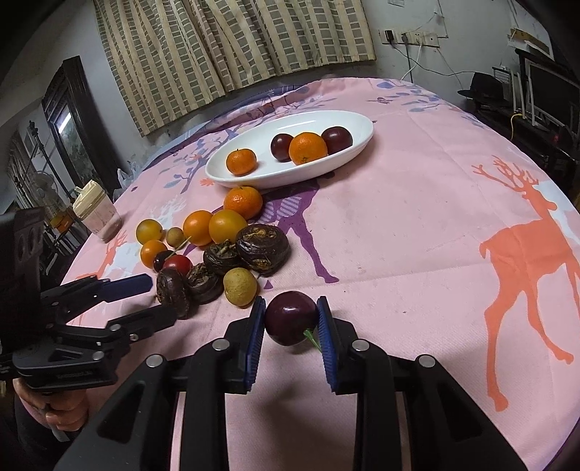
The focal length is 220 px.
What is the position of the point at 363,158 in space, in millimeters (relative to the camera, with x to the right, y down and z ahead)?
(91, -111, 257)

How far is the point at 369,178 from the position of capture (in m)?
0.227

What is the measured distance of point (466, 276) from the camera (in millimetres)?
116

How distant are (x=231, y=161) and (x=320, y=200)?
6.01 inches

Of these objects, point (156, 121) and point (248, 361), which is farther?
point (156, 121)

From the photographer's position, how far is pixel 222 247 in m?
0.175

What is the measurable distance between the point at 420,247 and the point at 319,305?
94 mm

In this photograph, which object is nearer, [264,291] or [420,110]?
[264,291]

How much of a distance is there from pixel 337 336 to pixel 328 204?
0.151m

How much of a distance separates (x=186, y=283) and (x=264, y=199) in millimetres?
134

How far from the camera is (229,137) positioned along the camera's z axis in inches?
20.21

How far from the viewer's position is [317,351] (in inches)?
4.83

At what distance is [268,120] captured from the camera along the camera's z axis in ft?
1.652

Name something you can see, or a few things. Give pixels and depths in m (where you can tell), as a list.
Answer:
- cream lid (90, 197)
- dark purple cherry (286, 313): 0.108 m
- white oval plate (276, 181): 0.230 m
- dark wrinkled fruit (173, 292): 0.153 m
- pink deer-print cloth (417, 217): 0.167 m

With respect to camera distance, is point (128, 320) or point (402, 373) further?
point (128, 320)

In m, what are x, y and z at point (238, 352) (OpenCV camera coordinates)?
(-0.020, 0.040, 0.077)

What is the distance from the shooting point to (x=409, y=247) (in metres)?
0.151

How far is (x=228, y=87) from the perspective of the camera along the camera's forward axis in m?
0.860
